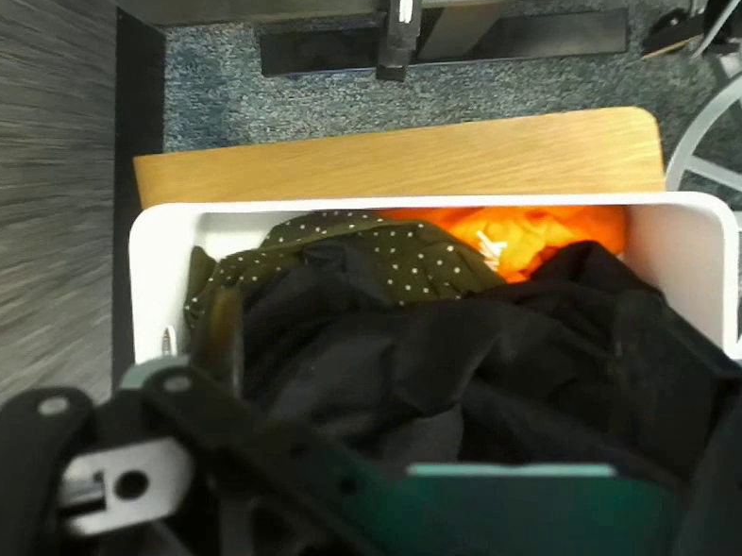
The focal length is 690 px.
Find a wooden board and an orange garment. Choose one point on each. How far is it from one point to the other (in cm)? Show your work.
Wooden board: at (587, 151), depth ≈ 57.5 cm
Orange garment: at (516, 233), depth ≈ 53.7 cm
Difference across the image ≈ 9.8 cm
Depth difference = 57.5 − 53.7 = 3.8 cm
Distance = √(difference across the image² + depth difference²) = √(9.8² + 3.8²) = 10.5 cm
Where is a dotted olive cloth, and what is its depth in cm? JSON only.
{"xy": [432, 269], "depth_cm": 53.1}
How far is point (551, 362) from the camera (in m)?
0.50
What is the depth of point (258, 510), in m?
0.09
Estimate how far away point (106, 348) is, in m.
1.03
